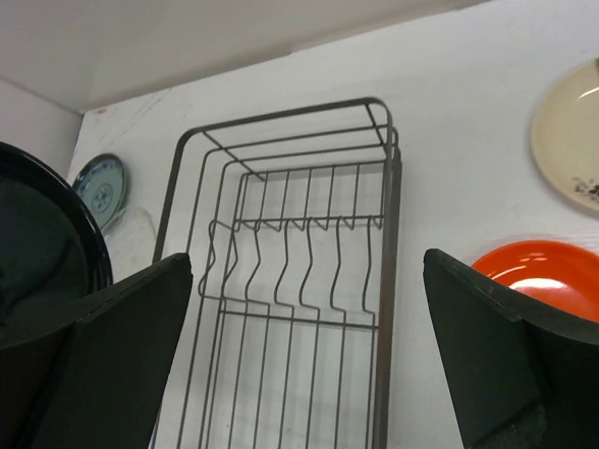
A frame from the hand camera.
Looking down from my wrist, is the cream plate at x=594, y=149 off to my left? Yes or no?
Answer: no
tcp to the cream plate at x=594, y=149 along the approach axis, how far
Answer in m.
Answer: 0.181 meters
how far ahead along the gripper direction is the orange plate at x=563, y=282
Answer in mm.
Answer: 83 millimeters
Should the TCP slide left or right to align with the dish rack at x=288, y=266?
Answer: left
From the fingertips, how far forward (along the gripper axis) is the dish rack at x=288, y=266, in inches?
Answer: 6.6 inches
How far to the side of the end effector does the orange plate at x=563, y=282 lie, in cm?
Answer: right: 20.8 centimeters
